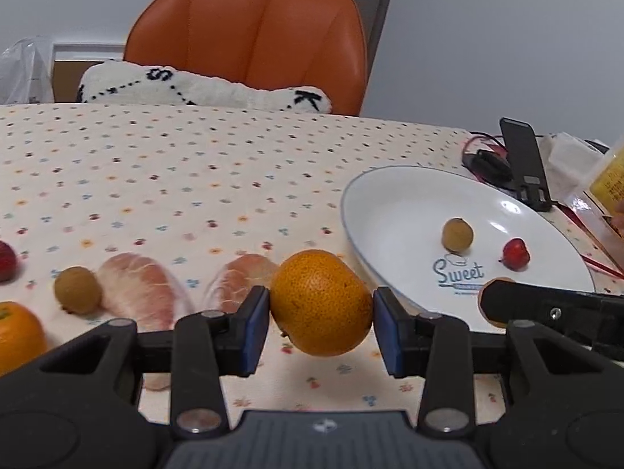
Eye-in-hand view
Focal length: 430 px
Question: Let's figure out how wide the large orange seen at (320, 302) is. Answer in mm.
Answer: 41 mm

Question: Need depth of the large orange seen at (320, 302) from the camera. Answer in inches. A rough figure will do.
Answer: 6 in

